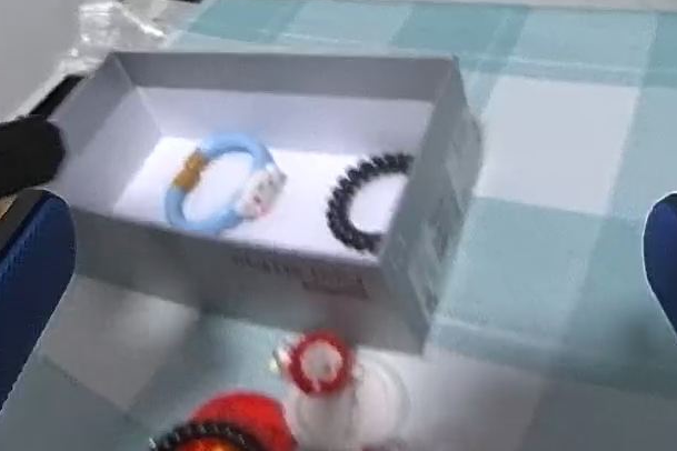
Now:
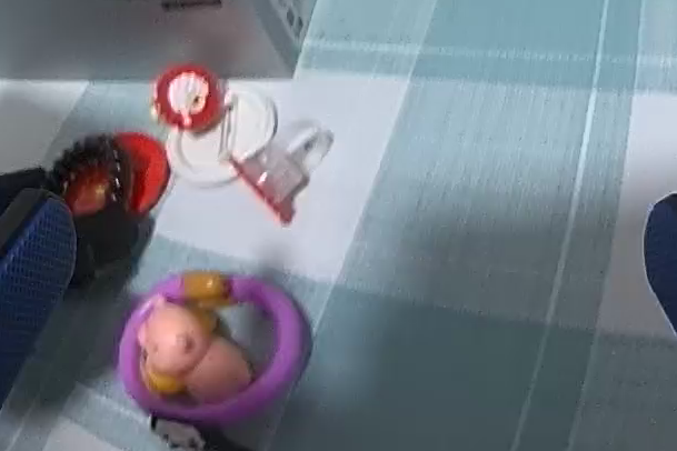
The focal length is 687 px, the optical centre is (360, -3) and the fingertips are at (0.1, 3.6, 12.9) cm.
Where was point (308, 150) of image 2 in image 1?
[437, 446]
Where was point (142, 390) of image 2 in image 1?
out of view
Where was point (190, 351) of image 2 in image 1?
out of view
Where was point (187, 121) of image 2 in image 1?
[315, 388]
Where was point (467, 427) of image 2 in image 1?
out of view
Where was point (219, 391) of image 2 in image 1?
out of view
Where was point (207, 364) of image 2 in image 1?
out of view
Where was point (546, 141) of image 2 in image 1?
out of view
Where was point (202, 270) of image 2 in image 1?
out of view
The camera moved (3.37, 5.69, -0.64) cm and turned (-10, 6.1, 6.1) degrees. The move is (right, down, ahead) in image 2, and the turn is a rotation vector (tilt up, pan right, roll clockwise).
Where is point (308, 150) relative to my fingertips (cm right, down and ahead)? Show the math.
Same point in image 1: (437, 446)
Lens distortion: too large to triangulate
Depth: about 22.1 cm
Right of the camera = (x - centre x) * depth / focal length = (308 - 360) * 22.1 / 687 = -1.7 cm
Down from the camera = (y - centre y) * depth / focal length = (150 - (-3)) * 22.1 / 687 = 4.9 cm
From the fingertips = (right, down, depth) - fingertips = (-1.7, 4.9, 22.1) - (0.1, 3.6, 12.9) = (-1.8, 1.3, 9.2) cm
Would closing now pinch that exact spot? no
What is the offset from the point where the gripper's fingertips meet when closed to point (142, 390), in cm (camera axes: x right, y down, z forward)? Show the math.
Same point in image 1: out of view, so can't triangulate
Depth: about 16.0 cm
Right of the camera: about -6.0 cm
Down from the camera: about 10.9 cm
From the fingertips = (right, down, depth) - fingertips = (-6.0, 10.9, 16.0) - (0.1, 3.6, 12.9) = (-6.1, 7.3, 3.1) cm
Would closing now pinch that exact spot? no
